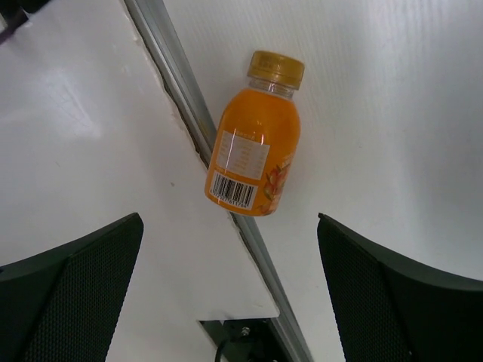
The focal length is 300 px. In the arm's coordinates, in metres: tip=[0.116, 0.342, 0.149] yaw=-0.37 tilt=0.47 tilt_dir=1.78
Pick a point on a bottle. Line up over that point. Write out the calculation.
Bottle: at (253, 147)
Going straight down, the gripper lands at: (259, 163)
Gap right in the picture ≈ -0.006 m
Gap up in the picture ≈ 0.012 m
Picture right, in the arm's axes = (cos(yaw), sin(yaw)) = (cos(-0.37), sin(-0.37)) = (0.932, -0.362)
Picture up, in the arm's axes = (-sin(yaw), cos(yaw)) = (0.362, 0.932)
Move = gap right × picture right + gap up × picture up = -0.006 × (0.932, -0.362) + 0.012 × (0.362, 0.932) = (-0.001, 0.013) m
Goal = tip + move = (0.116, 0.342) + (-0.001, 0.013) = (0.115, 0.355) m
Distance to move = √((-0.001)² + 0.013²) = 0.013 m
Already lined up (within 0.02 m)? 0.013 < 0.02, so yes
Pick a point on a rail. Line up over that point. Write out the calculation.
Rail: at (170, 83)
Going straight down, the gripper lands at: (259, 163)
Gap right in the picture ≈ -0.099 m
Gap up in the picture ≈ 0.040 m
Picture right, in the arm's axes = (cos(yaw), sin(yaw)) = (cos(-0.37), sin(-0.37)) = (0.932, -0.362)
Picture up, in the arm's axes = (-sin(yaw), cos(yaw)) = (0.362, 0.932)
Move = gap right × picture right + gap up × picture up = -0.099 × (0.932, -0.362) + 0.040 × (0.362, 0.932) = (-0.078, 0.073) m
Goal = tip + move = (0.116, 0.342) + (-0.078, 0.073) = (0.038, 0.415) m
Distance to move = √((-0.078)² + 0.073²) = 0.107 m
Already lined up (within 0.02 m)? 0.107 ≥ 0.02, so no
